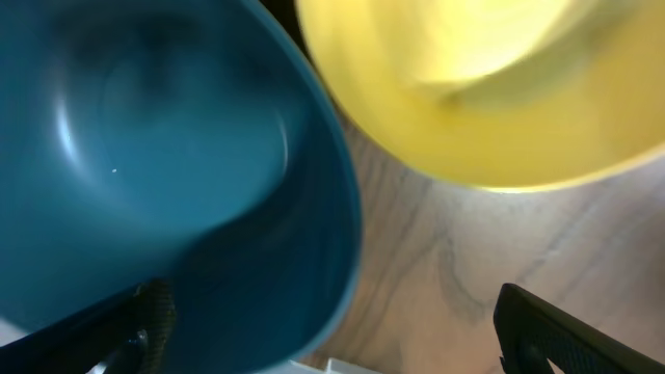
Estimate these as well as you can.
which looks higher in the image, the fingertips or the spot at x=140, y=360 The fingertips.
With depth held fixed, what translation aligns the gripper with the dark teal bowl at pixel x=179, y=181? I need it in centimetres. 7.5 centimetres to the left, 0.3 centimetres up.
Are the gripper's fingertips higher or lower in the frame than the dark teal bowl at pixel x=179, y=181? Lower.
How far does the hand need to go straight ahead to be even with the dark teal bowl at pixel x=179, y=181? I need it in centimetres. Approximately 8.1 centimetres.
